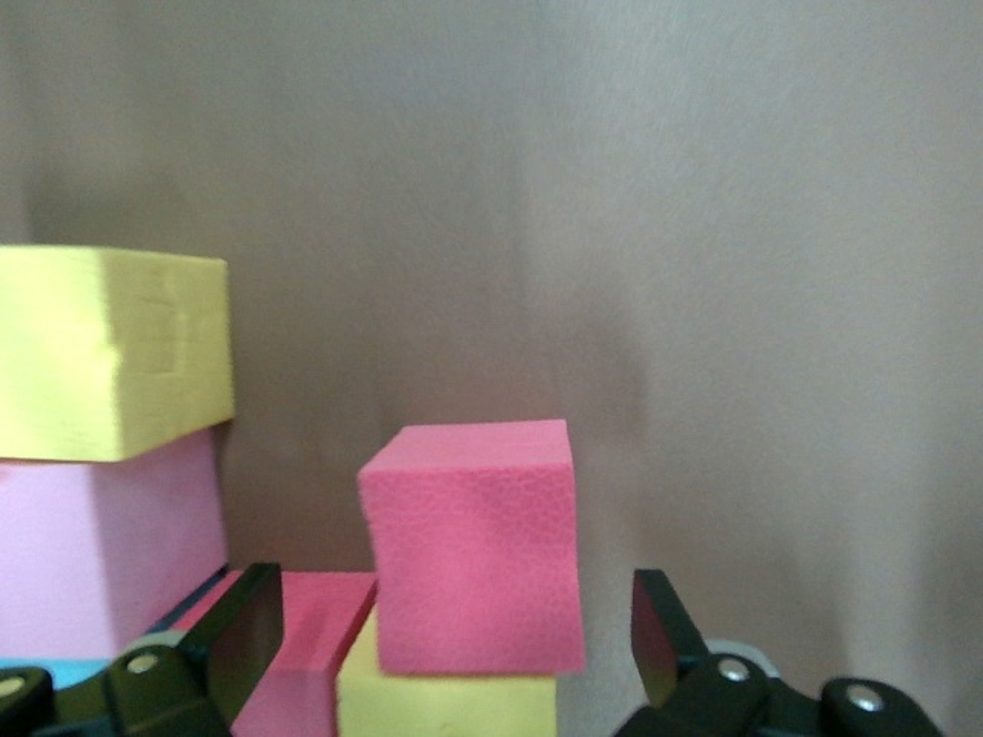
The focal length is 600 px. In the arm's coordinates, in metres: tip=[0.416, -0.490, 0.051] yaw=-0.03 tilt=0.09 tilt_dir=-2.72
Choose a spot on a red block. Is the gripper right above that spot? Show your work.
Red block: pixel (473, 544)
Where the gripper would land: (458, 599)
Error right in the image ≈ 0.005 m
Error up in the image ≈ 0.017 m
Image right, in the arm's axes = (cos(yaw), sin(yaw)) = (cos(-0.03), sin(-0.03)) = (1.000, -0.030)
Image up, in the arm's axes = (-sin(yaw), cos(yaw)) = (0.030, 1.000)
Move = error right × image right + error up × image up = 0.005 × (1.000, -0.030) + 0.017 × (0.030, 1.000) = (0.006, 0.017) m
New position = tip + move = (0.416, -0.490) + (0.006, 0.017) = (0.422, -0.473) m
Length of the move = √(0.006² + 0.017²) = 0.018 m
Lined up (within 0.02 m)? 0.018 < 0.02, so yes
